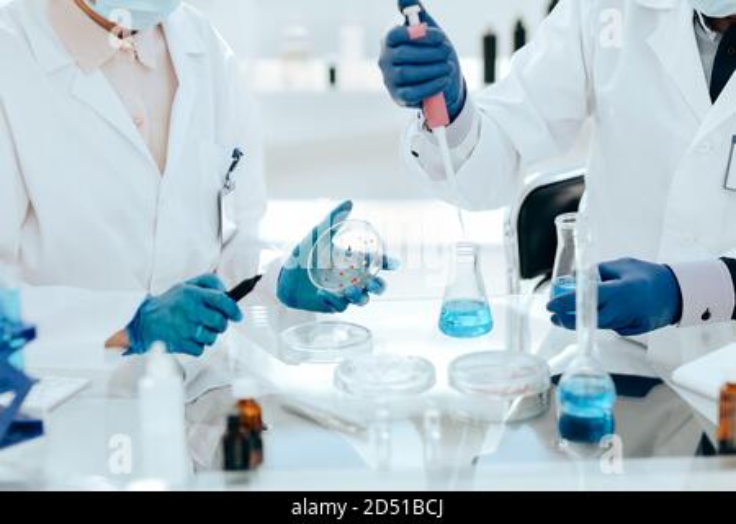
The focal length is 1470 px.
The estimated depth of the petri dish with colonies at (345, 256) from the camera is 158.3 cm.
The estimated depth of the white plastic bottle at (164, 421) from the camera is 120.1 cm.
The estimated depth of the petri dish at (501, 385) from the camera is 136.3 cm.
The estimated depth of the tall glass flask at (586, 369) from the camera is 129.2 cm.
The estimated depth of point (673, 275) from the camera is 147.8 cm.
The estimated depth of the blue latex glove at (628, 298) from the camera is 144.2 cm.
